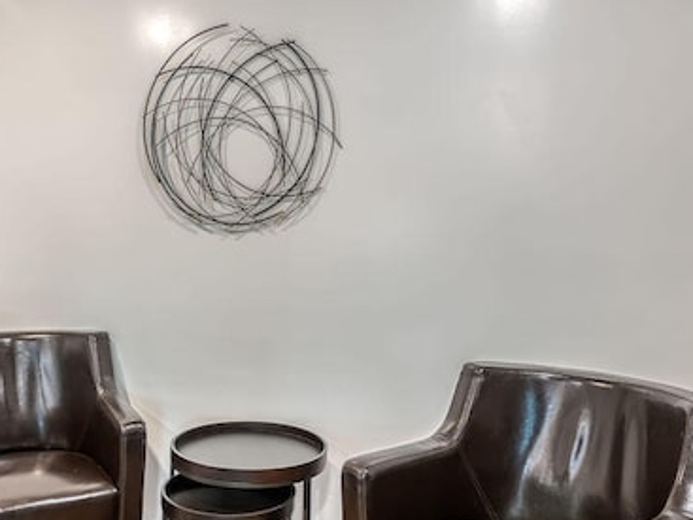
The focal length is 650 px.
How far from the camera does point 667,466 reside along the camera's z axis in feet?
5.52

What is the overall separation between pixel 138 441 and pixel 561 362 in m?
1.35

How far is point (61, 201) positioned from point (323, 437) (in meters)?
1.42

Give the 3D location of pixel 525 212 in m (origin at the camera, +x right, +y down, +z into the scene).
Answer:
(0.55, -0.15, 2.15)

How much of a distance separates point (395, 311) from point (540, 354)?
468 mm

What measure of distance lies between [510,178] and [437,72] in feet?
1.39

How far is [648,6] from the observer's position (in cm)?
206

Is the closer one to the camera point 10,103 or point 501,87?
point 501,87

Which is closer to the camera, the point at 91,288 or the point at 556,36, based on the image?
the point at 556,36

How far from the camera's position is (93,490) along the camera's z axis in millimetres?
1922

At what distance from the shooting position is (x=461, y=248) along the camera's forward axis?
219 cm

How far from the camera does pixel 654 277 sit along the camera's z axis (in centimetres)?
207

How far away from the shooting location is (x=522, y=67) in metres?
2.14

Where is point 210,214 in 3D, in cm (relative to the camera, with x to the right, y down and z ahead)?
(-52, -17, 239)

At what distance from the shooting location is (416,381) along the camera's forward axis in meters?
2.23

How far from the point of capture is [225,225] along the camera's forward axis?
7.82 feet

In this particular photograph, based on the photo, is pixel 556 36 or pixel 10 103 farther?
pixel 10 103

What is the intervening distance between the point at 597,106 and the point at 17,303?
230 centimetres

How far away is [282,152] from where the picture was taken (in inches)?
91.6

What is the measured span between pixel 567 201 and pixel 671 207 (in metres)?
0.27

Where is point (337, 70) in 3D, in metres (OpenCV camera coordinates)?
(-0.04, -0.66, 2.28)
